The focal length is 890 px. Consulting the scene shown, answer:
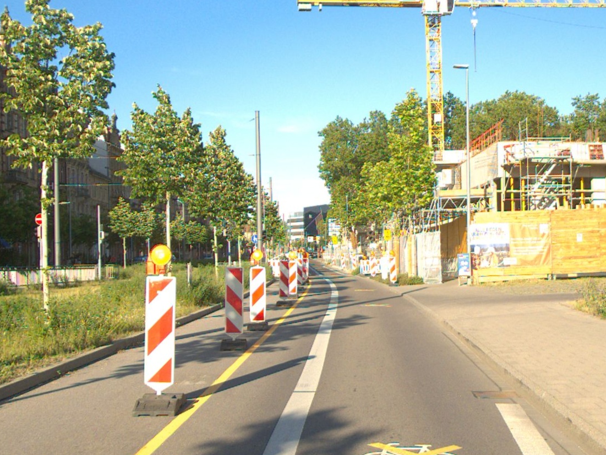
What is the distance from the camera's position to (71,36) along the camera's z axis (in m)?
15.7

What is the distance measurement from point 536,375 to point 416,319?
33.5 ft

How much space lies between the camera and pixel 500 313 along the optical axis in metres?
20.0

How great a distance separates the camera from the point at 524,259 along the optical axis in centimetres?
3551

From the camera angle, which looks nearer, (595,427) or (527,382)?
(595,427)

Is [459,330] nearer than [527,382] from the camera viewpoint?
No

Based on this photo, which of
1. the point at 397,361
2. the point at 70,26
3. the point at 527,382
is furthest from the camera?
the point at 70,26

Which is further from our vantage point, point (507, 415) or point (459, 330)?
point (459, 330)

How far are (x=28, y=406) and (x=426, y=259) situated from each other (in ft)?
106

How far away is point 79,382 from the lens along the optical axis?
11059mm

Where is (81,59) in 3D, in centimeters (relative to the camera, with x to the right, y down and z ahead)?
(-394, -287, 1647)

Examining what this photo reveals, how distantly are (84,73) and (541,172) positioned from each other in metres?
40.9

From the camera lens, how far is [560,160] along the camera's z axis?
49.8 m

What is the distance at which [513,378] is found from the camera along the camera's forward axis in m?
10.5

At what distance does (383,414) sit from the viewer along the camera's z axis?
871 centimetres

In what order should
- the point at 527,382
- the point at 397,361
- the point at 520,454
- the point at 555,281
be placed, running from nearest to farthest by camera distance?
the point at 520,454 < the point at 527,382 < the point at 397,361 < the point at 555,281

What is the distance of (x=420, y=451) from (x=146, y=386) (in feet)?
15.3

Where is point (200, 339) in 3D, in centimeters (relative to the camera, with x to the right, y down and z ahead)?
(-184, 193, 1634)

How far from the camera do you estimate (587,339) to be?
1364 centimetres

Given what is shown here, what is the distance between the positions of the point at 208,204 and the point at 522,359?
24.7 meters

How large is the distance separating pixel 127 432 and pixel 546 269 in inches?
1157

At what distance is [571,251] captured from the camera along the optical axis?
3538 centimetres

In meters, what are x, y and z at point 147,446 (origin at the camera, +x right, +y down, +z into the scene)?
(-1.25, 1.69, 7.31)
